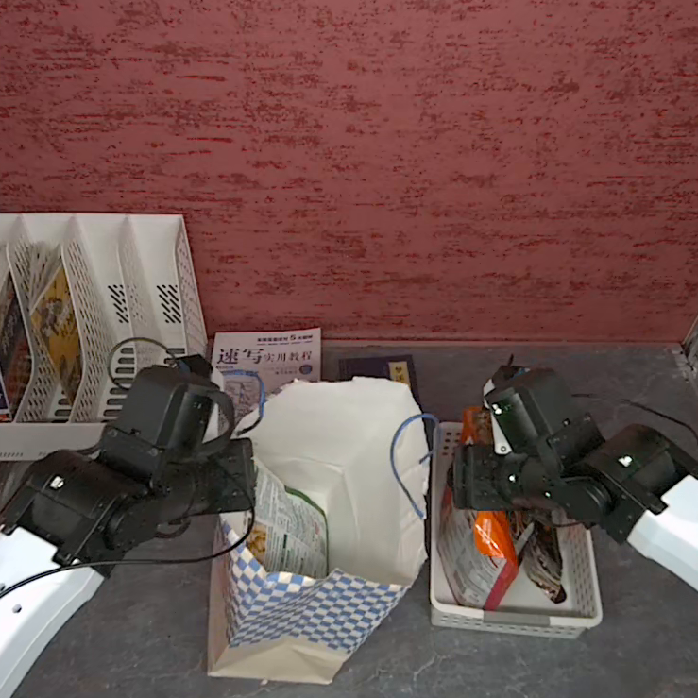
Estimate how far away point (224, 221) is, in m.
1.07
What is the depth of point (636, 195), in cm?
103.9
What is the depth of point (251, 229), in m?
1.08
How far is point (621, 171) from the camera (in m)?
1.00
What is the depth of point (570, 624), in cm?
85.1
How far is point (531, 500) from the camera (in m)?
0.62
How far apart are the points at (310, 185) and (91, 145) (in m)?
0.32
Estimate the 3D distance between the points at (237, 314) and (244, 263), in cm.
11.1
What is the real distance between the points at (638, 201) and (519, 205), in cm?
18.1
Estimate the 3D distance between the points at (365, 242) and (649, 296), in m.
0.51
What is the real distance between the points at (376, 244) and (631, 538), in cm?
70.9
